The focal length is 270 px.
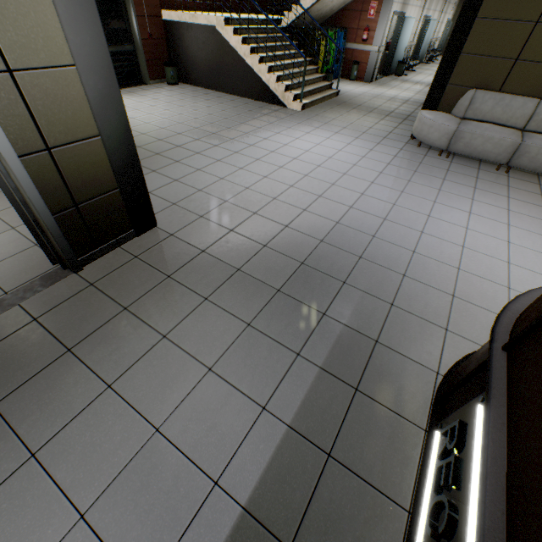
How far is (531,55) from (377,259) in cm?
526

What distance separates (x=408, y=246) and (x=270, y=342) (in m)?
2.20

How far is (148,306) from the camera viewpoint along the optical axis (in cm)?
246

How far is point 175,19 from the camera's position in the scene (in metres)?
7.98

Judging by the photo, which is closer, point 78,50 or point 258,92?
point 78,50

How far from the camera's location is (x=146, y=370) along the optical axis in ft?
6.70

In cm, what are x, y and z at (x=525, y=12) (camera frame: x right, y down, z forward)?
(429, -436, 457)

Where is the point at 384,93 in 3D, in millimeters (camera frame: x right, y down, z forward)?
(4183, -6516, 9953)

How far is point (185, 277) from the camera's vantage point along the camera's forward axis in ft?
9.03

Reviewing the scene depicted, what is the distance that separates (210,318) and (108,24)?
9.49 metres

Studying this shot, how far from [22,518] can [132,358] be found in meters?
0.95

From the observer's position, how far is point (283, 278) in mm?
2828

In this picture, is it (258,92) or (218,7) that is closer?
(258,92)

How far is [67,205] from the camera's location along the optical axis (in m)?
2.41

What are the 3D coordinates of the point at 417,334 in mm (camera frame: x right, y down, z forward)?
(1312, 571, 2420)

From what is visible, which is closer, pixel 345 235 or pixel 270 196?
pixel 345 235

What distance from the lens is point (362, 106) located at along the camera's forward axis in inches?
329

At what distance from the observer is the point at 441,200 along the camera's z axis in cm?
427

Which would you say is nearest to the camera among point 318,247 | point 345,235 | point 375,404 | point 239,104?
point 375,404

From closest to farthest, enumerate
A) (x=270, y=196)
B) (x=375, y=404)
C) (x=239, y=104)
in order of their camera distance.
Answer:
(x=375, y=404) < (x=270, y=196) < (x=239, y=104)

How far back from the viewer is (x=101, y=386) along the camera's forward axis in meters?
1.94

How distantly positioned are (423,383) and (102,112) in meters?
3.44

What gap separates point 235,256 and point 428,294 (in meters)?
2.08
